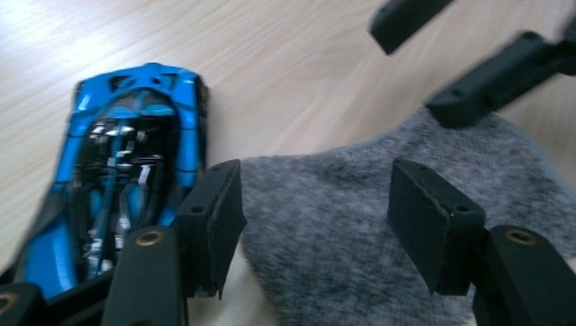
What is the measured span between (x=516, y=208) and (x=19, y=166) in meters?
0.249

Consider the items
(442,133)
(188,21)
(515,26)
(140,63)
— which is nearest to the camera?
(442,133)

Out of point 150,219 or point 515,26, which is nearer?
point 150,219

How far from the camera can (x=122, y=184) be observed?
0.393 feet

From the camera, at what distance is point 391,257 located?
0.373 feet

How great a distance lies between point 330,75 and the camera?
0.214 meters

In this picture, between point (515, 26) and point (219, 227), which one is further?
point (515, 26)

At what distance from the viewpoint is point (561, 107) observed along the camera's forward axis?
21.2 cm

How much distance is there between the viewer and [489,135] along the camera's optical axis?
0.165 m

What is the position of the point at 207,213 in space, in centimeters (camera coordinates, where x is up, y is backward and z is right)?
(-1.2, -6.9, -1.9)

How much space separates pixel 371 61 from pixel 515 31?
15.3 cm

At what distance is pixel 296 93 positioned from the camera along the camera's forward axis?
201 mm

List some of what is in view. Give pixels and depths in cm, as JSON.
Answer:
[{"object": "car", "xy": [128, 177], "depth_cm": 12.1}]

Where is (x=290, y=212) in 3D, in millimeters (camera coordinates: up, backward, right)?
(-21, -126, 1)

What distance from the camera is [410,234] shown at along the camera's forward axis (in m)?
0.079

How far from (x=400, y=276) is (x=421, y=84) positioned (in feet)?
0.513

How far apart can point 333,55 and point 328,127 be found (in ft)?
0.242

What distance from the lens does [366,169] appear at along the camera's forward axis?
152mm
